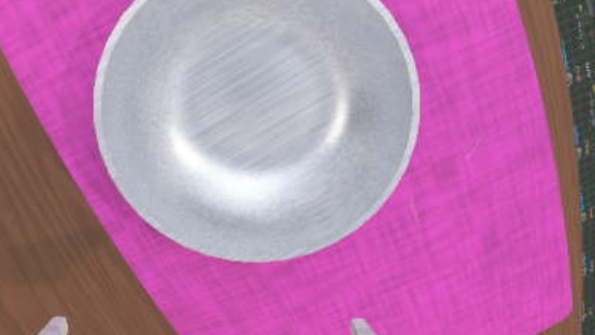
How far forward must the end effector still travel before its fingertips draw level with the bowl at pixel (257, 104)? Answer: 10.9 centimetres.
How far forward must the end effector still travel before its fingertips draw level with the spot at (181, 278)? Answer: 11.3 centimetres.
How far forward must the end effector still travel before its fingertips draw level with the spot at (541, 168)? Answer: 11.1 centimetres.
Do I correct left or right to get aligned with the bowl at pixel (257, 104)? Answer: Right.
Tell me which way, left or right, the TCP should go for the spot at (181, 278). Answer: Left.
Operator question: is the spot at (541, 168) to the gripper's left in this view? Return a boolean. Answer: False
